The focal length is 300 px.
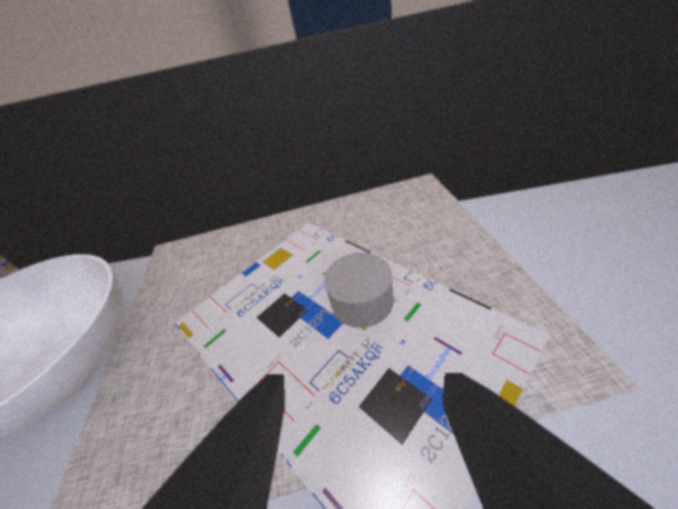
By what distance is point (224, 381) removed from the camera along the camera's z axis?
0.209m

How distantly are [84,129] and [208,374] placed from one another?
631 millimetres

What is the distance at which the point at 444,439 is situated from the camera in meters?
0.162

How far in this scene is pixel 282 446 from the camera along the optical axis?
0.569ft

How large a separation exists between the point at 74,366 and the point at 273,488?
0.550 feet

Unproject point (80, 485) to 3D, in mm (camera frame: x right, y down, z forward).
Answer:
(-178, 159, 206)

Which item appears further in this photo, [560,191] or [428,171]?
[428,171]

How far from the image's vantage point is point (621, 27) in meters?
0.539

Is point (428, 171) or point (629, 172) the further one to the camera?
point (428, 171)

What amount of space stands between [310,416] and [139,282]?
0.286 meters

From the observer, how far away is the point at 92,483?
0.206 metres

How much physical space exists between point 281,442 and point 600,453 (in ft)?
0.602

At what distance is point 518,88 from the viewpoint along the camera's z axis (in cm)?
59.7

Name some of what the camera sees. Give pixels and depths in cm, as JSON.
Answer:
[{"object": "bowl", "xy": [48, 328], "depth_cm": 31.0}, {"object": "book", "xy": [360, 377], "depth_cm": 19.5}, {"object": "cylinder", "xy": [360, 289], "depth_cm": 21.0}]

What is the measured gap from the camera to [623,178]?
1.129ft

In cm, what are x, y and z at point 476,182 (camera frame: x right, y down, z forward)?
(33.5, -17.6, 73.5)

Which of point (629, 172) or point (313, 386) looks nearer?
point (313, 386)

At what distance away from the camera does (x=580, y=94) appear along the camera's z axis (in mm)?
613
